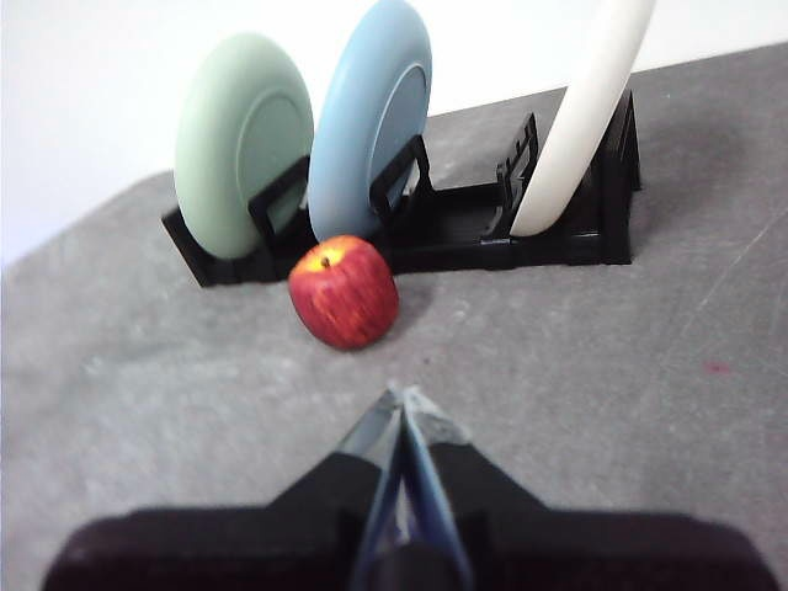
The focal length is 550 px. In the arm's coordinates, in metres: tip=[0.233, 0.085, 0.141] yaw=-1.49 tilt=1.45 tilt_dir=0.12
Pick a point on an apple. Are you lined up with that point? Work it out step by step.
Apple: pixel (342, 289)
Going straight down, the gripper lands: below the image
Gap right in the image ≈ -0.059 m
Gap up in the image ≈ 0.204 m
Image right, in the arm's axes = (cos(yaw), sin(yaw)) = (cos(-1.49), sin(-1.49)) = (0.081, -0.997)
Image up, in the arm's axes = (-sin(yaw), cos(yaw)) = (0.997, 0.081)
Move = gap right · image right + gap up · image up = -0.059 · (0.081, -0.997) + 0.204 · (0.997, 0.081) = (0.199, 0.075) m
New position = tip + move = (0.233, 0.085) + (0.199, 0.075) = (0.432, 0.160) m
Distance to move = √(0.199² + 0.075²) = 0.213 m
Lined up (within 0.02 m)? 0.213 ≥ 0.02, so no
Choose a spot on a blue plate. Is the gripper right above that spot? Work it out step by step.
Blue plate: pixel (376, 104)
Going straight down, the gripper lands: below the image
Gap right in the image ≈ -0.013 m
Gap up in the image ≈ 0.276 m
Image right, in the arm's axes = (cos(yaw), sin(yaw)) = (cos(-1.49), sin(-1.49)) = (0.081, -0.997)
Image up, in the arm's axes = (-sin(yaw), cos(yaw)) = (0.997, 0.081)
Move = gap right · image right + gap up · image up = -0.013 · (0.081, -0.997) + 0.276 · (0.997, 0.081) = (0.274, 0.035) m
New position = tip + move = (0.233, 0.085) + (0.274, 0.035) = (0.507, 0.120) m
Distance to move = √(0.274² + 0.035²) = 0.276 m
Lined up (within 0.02 m)? 0.276 ≥ 0.02, so no
